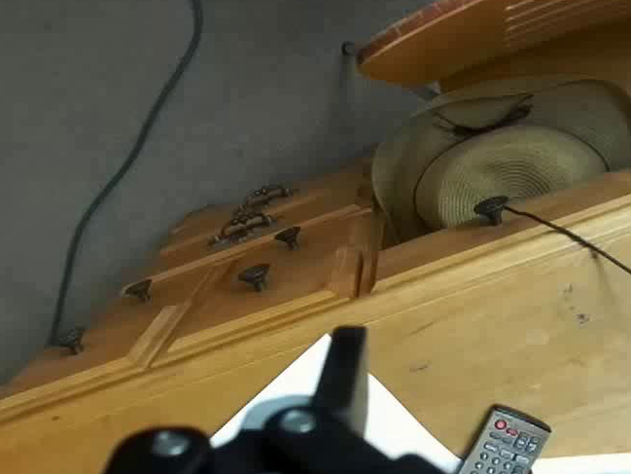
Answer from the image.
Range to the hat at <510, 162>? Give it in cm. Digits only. 72.7
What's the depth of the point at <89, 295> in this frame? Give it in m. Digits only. 1.393
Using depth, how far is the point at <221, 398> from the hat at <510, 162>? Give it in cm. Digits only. 37.8
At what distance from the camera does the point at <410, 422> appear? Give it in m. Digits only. 0.554
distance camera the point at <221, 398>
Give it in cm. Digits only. 56.8
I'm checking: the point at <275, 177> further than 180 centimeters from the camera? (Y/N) N
